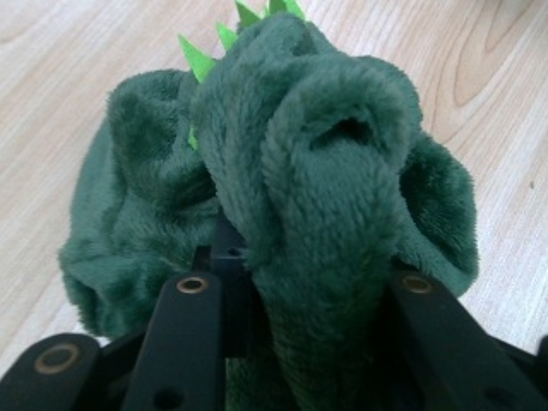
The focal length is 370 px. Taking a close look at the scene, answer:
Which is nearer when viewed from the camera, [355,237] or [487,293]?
[355,237]

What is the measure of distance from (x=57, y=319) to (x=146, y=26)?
6.18 inches

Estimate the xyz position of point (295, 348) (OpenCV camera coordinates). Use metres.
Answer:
(0.004, 0.029, 0.077)

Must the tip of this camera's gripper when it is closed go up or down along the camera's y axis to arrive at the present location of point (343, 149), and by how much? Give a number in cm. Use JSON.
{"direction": "up", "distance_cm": 1.8}

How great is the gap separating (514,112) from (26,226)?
257mm

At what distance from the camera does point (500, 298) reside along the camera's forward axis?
18.7 cm

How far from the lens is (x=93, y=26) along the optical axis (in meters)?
0.19

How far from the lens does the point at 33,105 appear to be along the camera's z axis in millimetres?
182

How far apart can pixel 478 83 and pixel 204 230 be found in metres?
0.18

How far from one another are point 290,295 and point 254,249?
0.039ft

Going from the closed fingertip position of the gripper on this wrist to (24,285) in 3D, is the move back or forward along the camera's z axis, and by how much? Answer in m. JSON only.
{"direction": "forward", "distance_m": 0.051}

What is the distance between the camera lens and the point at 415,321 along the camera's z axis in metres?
0.07

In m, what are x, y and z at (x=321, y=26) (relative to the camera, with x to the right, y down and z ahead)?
(0.026, -0.099, 0.207)

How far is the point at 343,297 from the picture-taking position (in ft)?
0.23

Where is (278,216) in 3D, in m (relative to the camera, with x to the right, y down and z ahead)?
(0.001, 0.002, 0.074)

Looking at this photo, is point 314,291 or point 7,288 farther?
point 7,288

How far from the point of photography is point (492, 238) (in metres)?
0.19

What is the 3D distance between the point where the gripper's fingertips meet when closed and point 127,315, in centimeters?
5.4

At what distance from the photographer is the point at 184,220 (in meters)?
0.10

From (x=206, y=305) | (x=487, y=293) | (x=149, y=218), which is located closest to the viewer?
(x=206, y=305)

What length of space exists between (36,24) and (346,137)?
8.05 inches

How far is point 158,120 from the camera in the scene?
0.10m

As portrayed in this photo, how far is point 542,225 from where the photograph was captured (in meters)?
0.20

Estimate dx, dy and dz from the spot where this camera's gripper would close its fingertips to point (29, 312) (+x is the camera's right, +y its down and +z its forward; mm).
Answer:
(-113, 42, 49)

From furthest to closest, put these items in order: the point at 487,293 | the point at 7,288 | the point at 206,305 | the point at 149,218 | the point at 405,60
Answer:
the point at 405,60 → the point at 487,293 → the point at 7,288 → the point at 149,218 → the point at 206,305

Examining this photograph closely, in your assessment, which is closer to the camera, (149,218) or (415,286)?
(415,286)

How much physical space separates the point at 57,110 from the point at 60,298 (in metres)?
0.10
